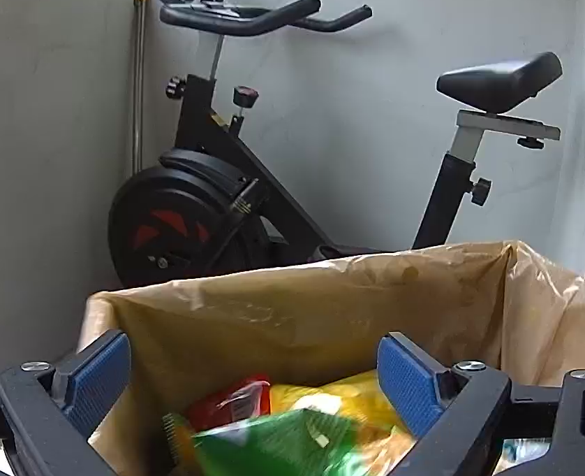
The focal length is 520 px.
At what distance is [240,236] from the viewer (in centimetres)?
120.2

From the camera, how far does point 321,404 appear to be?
29.6 centimetres

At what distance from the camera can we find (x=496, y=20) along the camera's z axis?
1090 mm

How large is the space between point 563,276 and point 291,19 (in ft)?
2.14

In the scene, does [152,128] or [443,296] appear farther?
[152,128]

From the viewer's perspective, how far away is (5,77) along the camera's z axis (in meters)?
1.04

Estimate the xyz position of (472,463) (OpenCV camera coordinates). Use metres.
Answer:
(0.028, 0.035, 0.072)

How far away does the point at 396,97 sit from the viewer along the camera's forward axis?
1.25 m

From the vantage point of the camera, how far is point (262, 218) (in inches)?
47.95

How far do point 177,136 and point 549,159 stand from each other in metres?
0.90

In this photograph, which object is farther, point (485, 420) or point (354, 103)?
point (354, 103)

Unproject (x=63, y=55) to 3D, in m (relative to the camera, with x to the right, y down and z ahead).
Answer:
(-0.579, -0.464, 1.190)

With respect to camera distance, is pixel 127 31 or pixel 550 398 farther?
pixel 127 31

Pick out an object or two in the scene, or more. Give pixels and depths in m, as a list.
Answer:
- exercise bike (234, 192): 1.173 m

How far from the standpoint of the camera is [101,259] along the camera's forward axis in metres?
1.47

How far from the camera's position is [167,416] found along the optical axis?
0.33 meters

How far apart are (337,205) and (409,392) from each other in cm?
130.7

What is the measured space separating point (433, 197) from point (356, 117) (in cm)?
39.1
